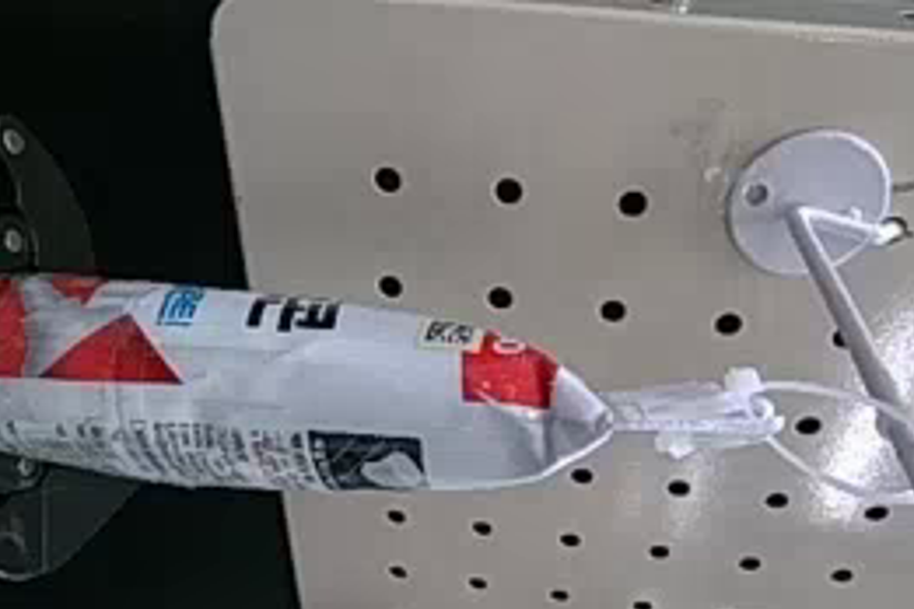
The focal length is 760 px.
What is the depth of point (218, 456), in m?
0.10
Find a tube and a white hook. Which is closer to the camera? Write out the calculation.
Tube: at (313, 393), depth ≈ 9.5 cm
White hook: at (863, 358), depth ≈ 12.4 cm
Comparison: 9.5 < 12.4
Closer to the camera: tube
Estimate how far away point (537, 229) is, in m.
0.18
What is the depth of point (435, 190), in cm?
18.1
